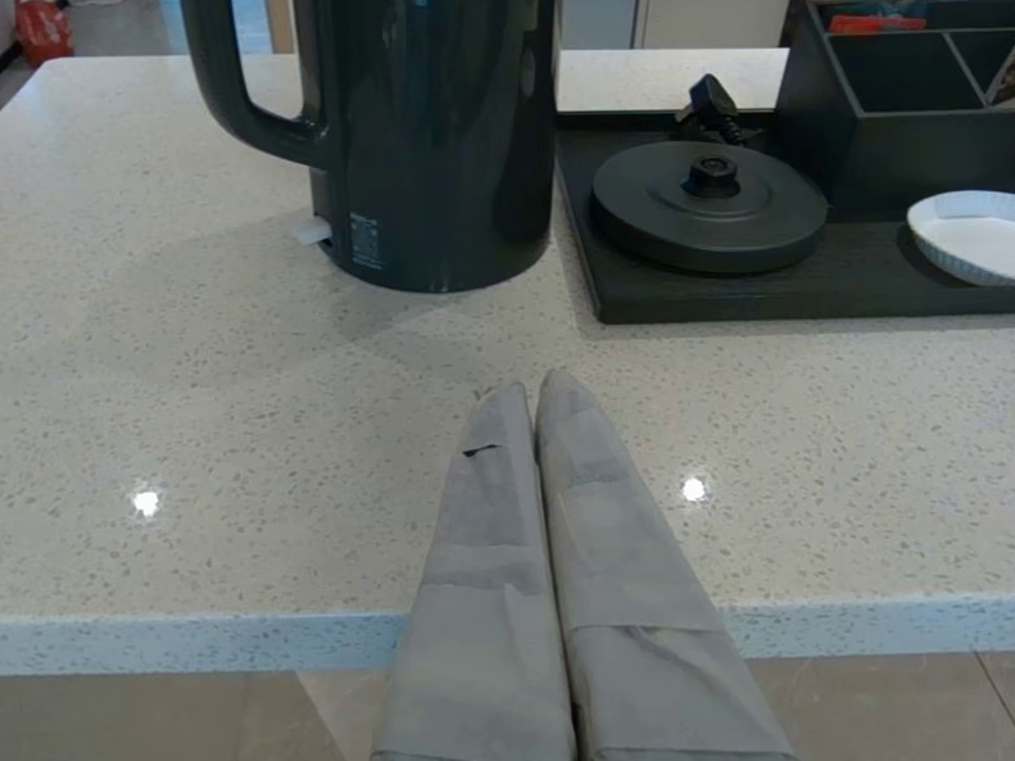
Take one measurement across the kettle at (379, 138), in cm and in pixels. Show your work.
Real size ≈ 16.7 cm
Opposite edges: (235, 138), (553, 138)
Apparent size = 553 − 235 = 318 px
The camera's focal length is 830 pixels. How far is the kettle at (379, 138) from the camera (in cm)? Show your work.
Depth = focal length × real size / apparent size = 830 × 16.7 / 318 = 43.6 cm
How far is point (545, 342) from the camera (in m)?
0.433
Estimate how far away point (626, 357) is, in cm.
42.4
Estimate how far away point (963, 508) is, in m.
0.351
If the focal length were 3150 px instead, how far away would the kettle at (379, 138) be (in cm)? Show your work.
Depth = focal length × real size / apparent size = 3150 × 16.7 / 318 = 165.4 cm
